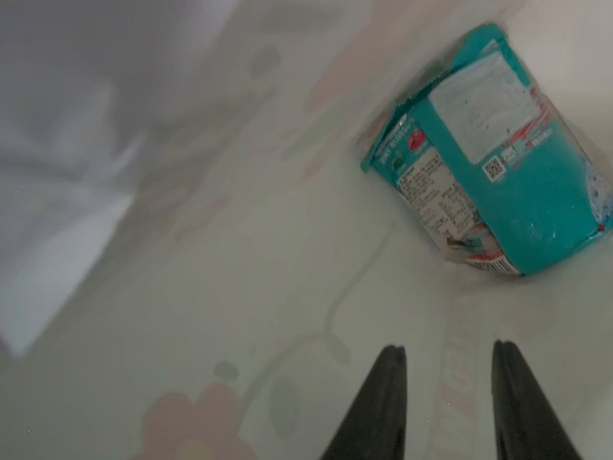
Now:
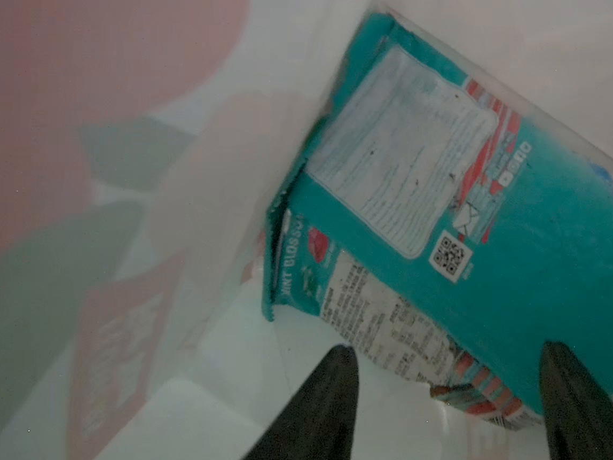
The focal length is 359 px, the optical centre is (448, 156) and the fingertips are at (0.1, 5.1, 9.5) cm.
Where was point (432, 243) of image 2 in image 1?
[487, 159]
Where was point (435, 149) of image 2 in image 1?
[503, 114]
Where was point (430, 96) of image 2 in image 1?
[509, 86]
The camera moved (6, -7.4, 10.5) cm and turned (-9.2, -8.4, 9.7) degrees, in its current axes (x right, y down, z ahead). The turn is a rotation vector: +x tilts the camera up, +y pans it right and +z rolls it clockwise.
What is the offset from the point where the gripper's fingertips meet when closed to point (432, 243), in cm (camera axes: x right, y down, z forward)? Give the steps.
Match in image 1: (487, 159)
Lens distortion: small
Corrected for the turn = (487, 159) rotated by (9.2, 8.4, -9.7) degrees = (537, 89)
Parallax in y = 89 − 243 = -154 px
Pixels from centre = 89 − 156 = -67 px
Depth = (focal length × move down − pixels from centre × move ahead) ÷ parallax = (359 × (-7.4) − (-67) × 10.5) ÷ (-154) = (-2656.6 − (-703.5)) ÷ (-154) = -1953.1 ÷ (-154) = 12.7 cm
Right of the camera ≈ -0.5 cm
Down from the camera ≈ 2.9 cm
From the fingertips = (right, down, depth) − fingertips = (-0.5, 2.9, 12.7) − (0.1, 5.1, 9.5) = (-0.6, -2.2, 3.2) cm
If I closed now, would that point be between the fingertips? no
